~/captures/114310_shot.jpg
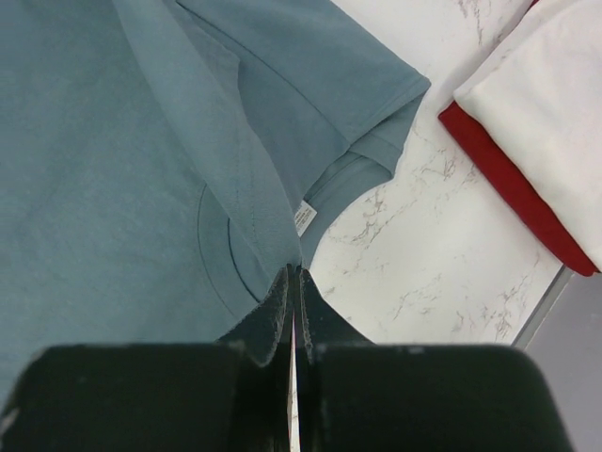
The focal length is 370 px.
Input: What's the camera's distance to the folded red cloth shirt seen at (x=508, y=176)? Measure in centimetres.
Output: 32.8
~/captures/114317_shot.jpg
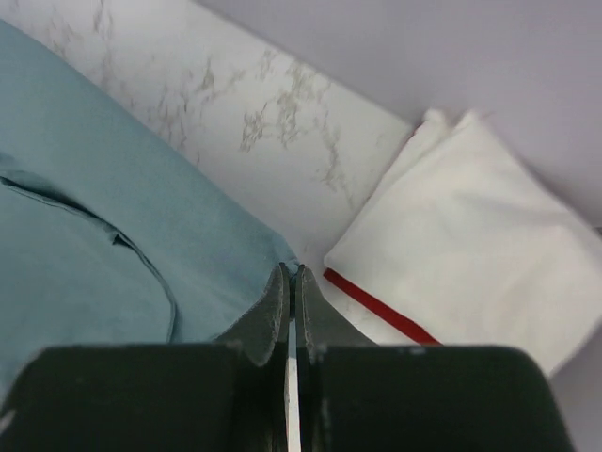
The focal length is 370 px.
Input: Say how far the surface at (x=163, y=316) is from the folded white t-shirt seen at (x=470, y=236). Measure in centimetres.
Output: 29.9
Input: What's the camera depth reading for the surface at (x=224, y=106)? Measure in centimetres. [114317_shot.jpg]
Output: 43.2
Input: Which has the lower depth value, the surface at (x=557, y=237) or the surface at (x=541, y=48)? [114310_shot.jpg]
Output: surface at (x=541, y=48)
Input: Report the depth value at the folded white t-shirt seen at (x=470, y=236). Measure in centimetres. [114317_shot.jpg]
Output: 36.1
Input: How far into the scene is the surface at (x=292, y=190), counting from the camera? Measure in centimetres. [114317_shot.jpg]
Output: 42.1
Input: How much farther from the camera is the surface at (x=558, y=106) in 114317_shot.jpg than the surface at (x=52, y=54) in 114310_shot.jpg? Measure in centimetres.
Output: 7.7
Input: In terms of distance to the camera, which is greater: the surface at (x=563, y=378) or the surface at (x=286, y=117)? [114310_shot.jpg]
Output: surface at (x=563, y=378)
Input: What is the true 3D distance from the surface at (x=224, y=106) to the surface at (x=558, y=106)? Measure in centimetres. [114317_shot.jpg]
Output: 33.9
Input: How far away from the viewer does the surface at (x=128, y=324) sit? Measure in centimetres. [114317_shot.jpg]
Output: 32.8
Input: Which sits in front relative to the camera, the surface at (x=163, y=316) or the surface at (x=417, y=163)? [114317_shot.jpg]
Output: surface at (x=163, y=316)
